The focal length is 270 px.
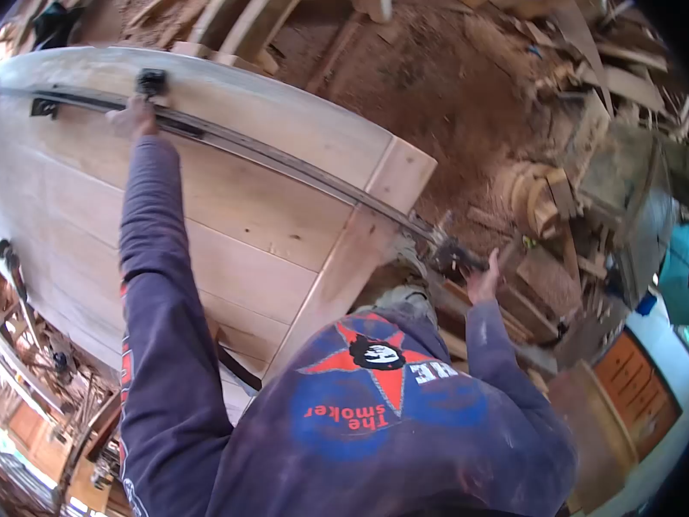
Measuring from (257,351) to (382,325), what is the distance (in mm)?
356

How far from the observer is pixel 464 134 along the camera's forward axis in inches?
46.27

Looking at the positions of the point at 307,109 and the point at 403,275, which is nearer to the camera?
the point at 307,109

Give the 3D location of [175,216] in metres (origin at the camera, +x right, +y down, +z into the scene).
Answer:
(-0.209, -0.054, 0.279)

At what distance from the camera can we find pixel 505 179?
3.878ft

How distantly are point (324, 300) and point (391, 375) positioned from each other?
1.000 ft

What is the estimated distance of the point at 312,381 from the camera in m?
0.267

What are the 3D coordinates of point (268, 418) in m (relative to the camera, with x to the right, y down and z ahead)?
(-0.067, 0.146, 0.202)

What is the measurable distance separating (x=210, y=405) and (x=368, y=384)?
0.166m

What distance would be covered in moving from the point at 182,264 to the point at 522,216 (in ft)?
4.448

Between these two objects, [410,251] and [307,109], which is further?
[410,251]

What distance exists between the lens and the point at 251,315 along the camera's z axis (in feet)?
1.855

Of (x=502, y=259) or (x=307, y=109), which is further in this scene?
(x=502, y=259)

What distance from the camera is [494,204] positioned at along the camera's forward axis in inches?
48.32

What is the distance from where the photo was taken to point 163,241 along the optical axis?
23.3 cm

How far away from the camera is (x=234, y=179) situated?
43.8cm

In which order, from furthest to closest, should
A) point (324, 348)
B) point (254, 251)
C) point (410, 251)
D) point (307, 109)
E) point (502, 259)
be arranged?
1. point (502, 259)
2. point (410, 251)
3. point (254, 251)
4. point (307, 109)
5. point (324, 348)

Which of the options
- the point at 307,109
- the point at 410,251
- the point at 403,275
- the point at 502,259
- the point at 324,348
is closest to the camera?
the point at 324,348

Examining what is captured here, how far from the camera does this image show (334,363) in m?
0.301

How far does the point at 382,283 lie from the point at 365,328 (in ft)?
0.721

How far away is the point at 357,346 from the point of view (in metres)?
0.347

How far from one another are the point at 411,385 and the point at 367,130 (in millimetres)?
389

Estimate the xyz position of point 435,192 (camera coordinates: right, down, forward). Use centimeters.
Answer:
(47.2, -33.6, 127.5)
